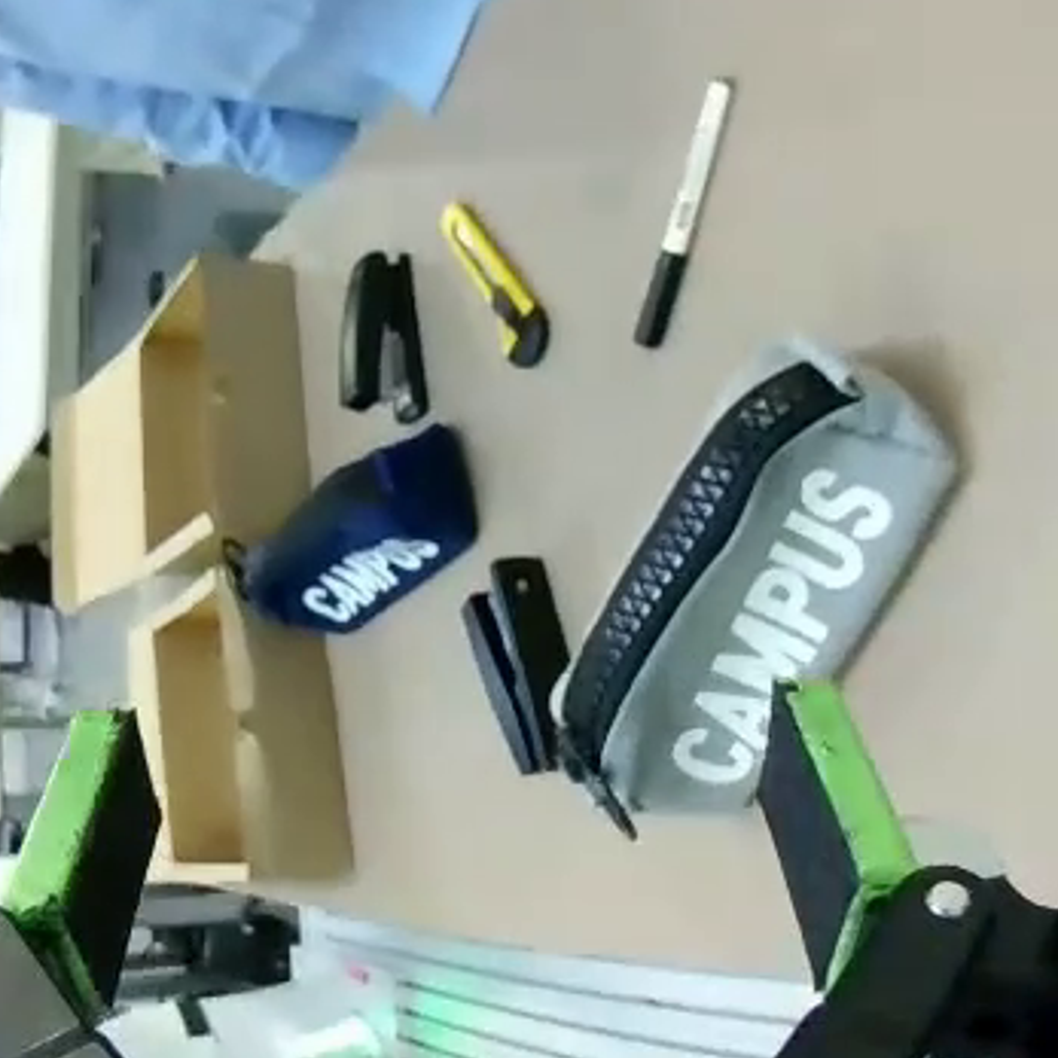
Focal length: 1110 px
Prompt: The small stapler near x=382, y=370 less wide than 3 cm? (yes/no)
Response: no

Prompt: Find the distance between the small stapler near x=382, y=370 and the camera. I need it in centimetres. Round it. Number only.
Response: 77

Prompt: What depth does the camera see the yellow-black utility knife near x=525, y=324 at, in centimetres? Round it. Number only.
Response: 63

